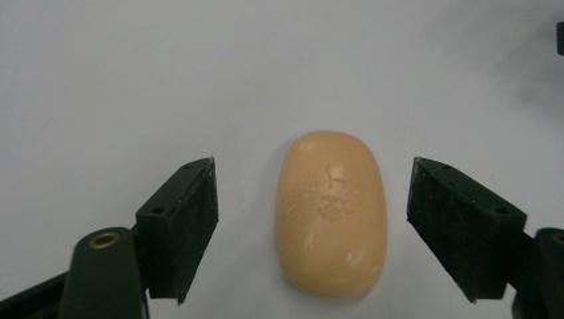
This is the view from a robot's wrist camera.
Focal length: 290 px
Operator: Need depth of the spot at (482, 13) from the camera.
Robot: 10.4 inches
Operator: Need depth of the spot at (136, 44) from the camera.
Robot: 9.3 inches
Operator: Need depth of the spot at (48, 192) from the camera.
Robot: 6.8 inches
Operator: Need depth of the spot at (31, 134) from the camera.
Robot: 7.5 inches
Operator: Need depth of the spot at (249, 305) from the camera.
Robot: 5.7 inches
